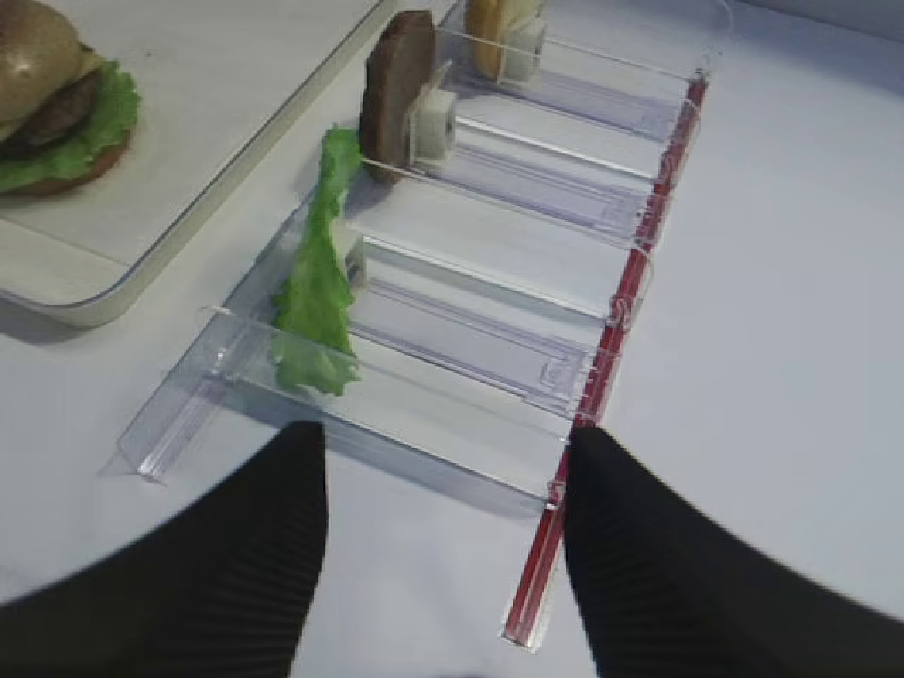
How far must the arm move sideways so the gripper is aligned with the red strip?
[A] right: 2.8 cm
[B] left: 2.8 cm

A

The meat patty at [64, 113] - right of the hand or not?
[A] Yes
[B] No

B

Distance the end effector must still advance to draw level with the red strip?
[A] 5.6 cm
[B] 10.5 cm

B

Measured only along the gripper's pointing direction, how far away from the fingertips is the meat patty at [64, 113]?
[A] 27.8 cm
[B] 41.8 cm
[C] 12.3 cm
[D] 18.5 cm

A

